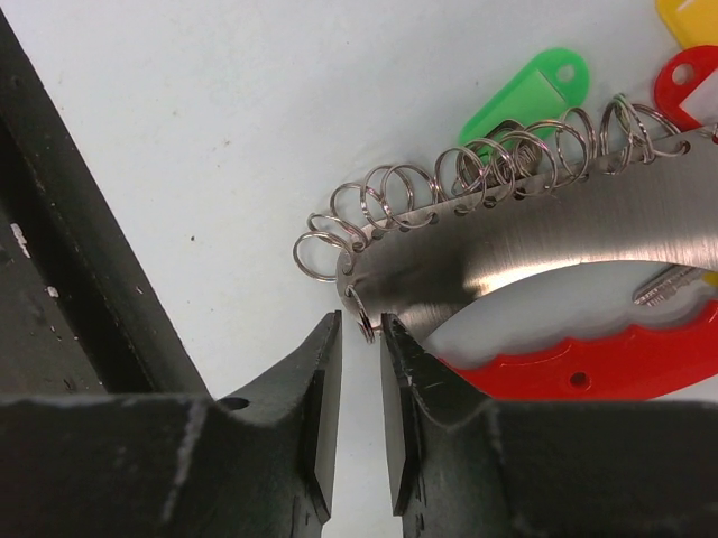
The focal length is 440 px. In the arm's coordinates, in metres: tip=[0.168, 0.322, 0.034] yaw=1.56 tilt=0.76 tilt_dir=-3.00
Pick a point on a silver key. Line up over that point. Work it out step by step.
Silver key: at (669, 280)
Where the gripper would land: (368, 307)
Gap right in the picture ≈ 0.108 m
Gap up in the picture ≈ 0.012 m
Picture right, in the arm's axes = (cos(yaw), sin(yaw)) = (cos(1.56), sin(1.56)) = (0.011, 1.000)
Picture up, in the arm's axes = (-sin(yaw), cos(yaw)) = (-1.000, 0.011)
Move = gap right × picture right + gap up × picture up = 0.108 × (0.011, 1.000) + 0.012 × (-1.000, 0.011) = (-0.011, 0.108) m
New position = tip + move = (0.168, 0.322) + (-0.011, 0.108) = (0.157, 0.430) m
Distance to move = √((-0.011)² + 0.108²) = 0.109 m
Lined up before moving (within 0.02 m)? 0.109 ≥ 0.02, so no
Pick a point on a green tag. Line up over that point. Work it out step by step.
Green tag: at (552, 84)
Where the gripper would land: (368, 307)
Gap right in the picture ≈ 0.063 m
Gap up in the picture ≈ 0.079 m
Picture right, in the arm's axes = (cos(yaw), sin(yaw)) = (cos(1.56), sin(1.56)) = (0.011, 1.000)
Picture up, in the arm's axes = (-sin(yaw), cos(yaw)) = (-1.000, 0.011)
Move = gap right × picture right + gap up × picture up = 0.063 × (0.011, 1.000) + 0.079 × (-1.000, 0.011) = (-0.078, 0.064) m
New position = tip + move = (0.168, 0.322) + (-0.078, 0.064) = (0.090, 0.386) m
Distance to move = √((-0.078)² + 0.064²) = 0.101 m
Lined up before moving (within 0.02 m)? 0.101 ≥ 0.02, so no
